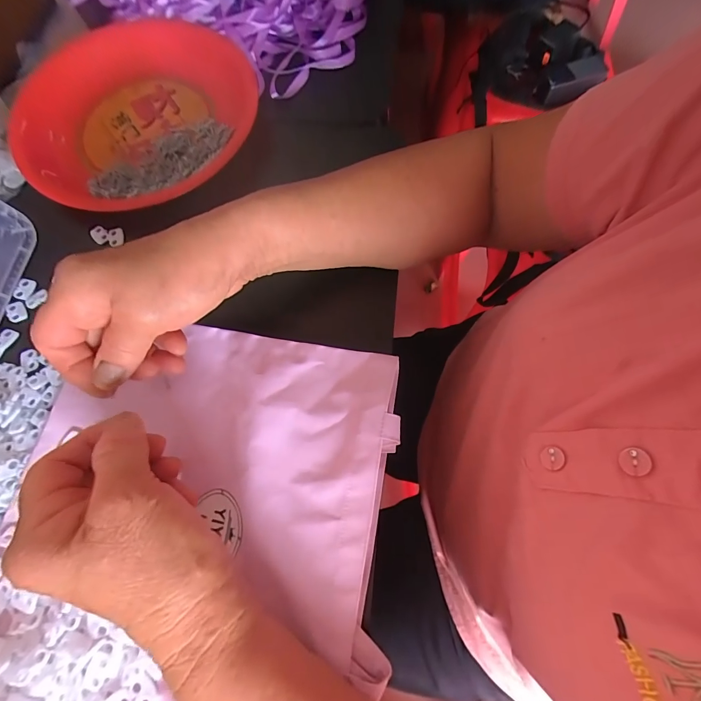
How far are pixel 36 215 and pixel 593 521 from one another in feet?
1.61

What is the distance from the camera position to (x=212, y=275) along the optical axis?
213mm

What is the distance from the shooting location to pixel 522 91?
0.70 metres

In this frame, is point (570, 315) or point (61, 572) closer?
point (61, 572)

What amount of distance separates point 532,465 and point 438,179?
203 millimetres

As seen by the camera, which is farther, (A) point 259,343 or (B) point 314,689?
(A) point 259,343

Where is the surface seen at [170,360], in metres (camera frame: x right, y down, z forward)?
(-0.129, 0.007, 0.270)

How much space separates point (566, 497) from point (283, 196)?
235mm

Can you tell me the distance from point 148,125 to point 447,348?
0.43m

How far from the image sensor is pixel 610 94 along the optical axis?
0.681 ft

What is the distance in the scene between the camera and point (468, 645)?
35.1 cm

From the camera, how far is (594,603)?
155mm

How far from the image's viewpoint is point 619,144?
0.624 feet

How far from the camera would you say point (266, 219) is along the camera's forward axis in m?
0.22

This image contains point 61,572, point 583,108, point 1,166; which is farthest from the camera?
point 1,166

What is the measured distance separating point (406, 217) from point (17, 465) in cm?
32.6

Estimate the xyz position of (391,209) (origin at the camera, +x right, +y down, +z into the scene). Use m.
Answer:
(0.029, -0.099, 0.253)

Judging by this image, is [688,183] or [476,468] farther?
[476,468]

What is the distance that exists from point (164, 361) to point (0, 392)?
0.458 feet

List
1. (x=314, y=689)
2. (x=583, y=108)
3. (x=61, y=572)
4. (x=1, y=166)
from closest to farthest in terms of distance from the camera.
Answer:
(x=61, y=572), (x=314, y=689), (x=583, y=108), (x=1, y=166)

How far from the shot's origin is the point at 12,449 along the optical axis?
27.7 cm

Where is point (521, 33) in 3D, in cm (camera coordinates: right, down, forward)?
(36.6, -67.6, 74.3)

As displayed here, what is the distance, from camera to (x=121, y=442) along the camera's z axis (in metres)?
0.20
